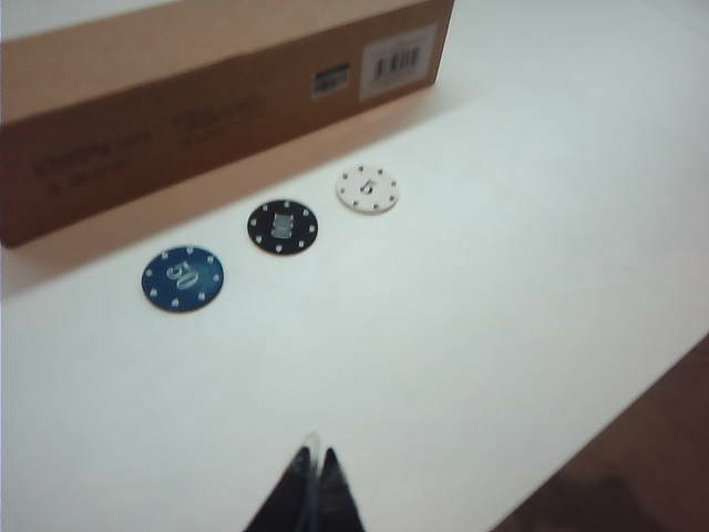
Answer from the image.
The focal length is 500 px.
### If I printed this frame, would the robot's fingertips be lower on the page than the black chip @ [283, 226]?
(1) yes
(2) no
1

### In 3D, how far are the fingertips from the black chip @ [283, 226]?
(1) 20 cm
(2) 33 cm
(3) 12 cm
1

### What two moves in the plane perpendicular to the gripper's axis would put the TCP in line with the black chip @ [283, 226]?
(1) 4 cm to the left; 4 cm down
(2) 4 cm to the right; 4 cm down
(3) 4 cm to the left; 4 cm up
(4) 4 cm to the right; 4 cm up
1

